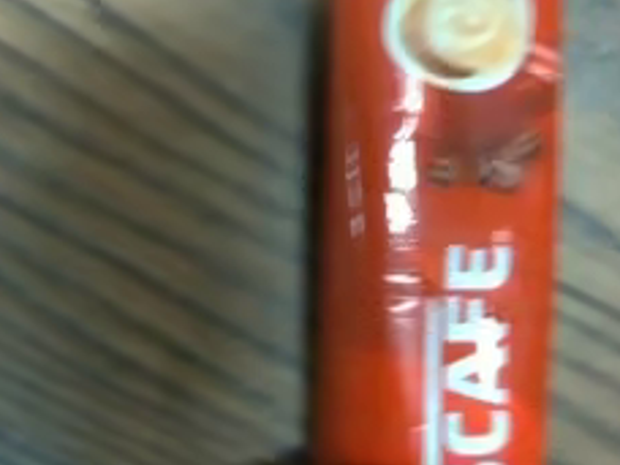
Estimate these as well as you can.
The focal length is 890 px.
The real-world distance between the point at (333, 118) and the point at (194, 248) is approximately 0.025 metres.
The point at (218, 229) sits 0.112 metres from the camera.
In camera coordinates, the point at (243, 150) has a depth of 0.112 metres.
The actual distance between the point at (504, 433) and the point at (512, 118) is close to 0.037 metres.
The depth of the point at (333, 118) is 0.105 metres.
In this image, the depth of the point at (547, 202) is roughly 0.106 metres.
